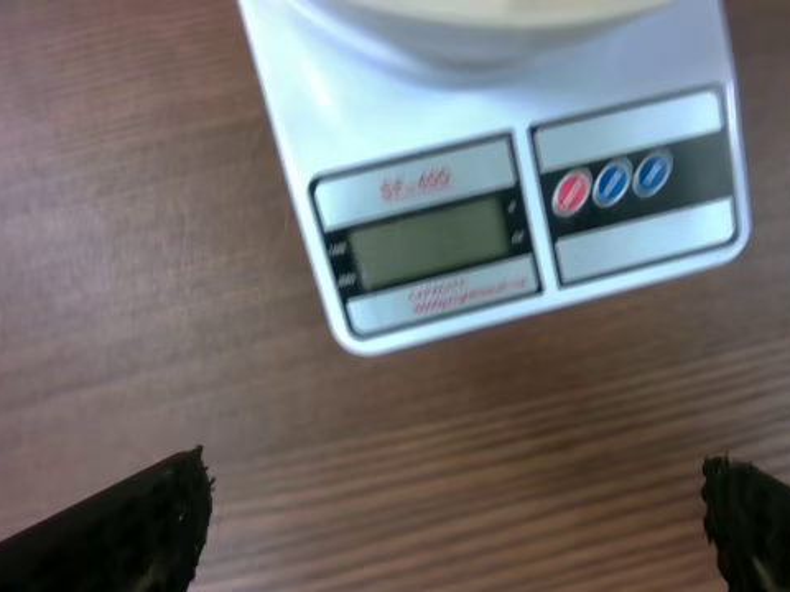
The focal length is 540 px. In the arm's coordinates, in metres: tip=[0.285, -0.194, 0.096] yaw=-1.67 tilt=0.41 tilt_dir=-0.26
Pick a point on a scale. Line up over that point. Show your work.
Scale: at (519, 189)
Going straight down, the gripper lands at: (446, 371)
Gap right in the picture ≈ 0.023 m
Gap up in the picture ≈ 0.065 m
Picture right, in the arm's axes = (cos(yaw), sin(yaw)) = (cos(-1.67), sin(-1.67)) = (-0.099, -0.995)
Picture up, in the arm's axes = (-sin(yaw), cos(yaw)) = (0.995, -0.099)
Move = gap right × picture right + gap up × picture up = 0.023 × (-0.099, -0.995) + 0.065 × (0.995, -0.099) = (0.062, -0.029) m
Goal = tip + move = (0.285, -0.194) + (0.062, -0.029) = (0.347, -0.223) m
Length of the move = √(0.062² + (-0.029)²) = 0.068 m
Lined up already (within 0.02 m)? 0.068 ≥ 0.02, so no
